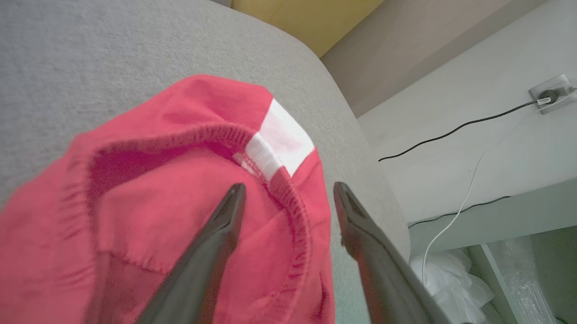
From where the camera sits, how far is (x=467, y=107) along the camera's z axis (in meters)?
0.729

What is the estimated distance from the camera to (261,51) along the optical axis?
30.0cm

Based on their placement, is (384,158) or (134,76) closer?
(134,76)

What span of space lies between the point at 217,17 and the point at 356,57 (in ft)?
1.636

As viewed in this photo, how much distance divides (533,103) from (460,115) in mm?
191

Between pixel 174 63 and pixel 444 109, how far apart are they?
34.61 inches

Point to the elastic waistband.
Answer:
(217, 131)

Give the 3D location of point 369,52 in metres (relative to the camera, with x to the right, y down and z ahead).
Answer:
(0.235, -0.344, 0.626)

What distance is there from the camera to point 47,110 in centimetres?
11.4

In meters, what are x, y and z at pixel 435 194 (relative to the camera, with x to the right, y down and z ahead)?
(0.580, 0.088, 0.856)

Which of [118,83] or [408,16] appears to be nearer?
[118,83]

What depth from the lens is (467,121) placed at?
741 millimetres

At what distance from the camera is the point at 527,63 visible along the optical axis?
611mm

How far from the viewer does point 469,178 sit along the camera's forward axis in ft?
2.571

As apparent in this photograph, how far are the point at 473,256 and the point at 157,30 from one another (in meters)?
1.054

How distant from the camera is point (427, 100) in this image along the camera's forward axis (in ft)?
2.542

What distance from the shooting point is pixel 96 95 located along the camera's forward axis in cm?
13.6
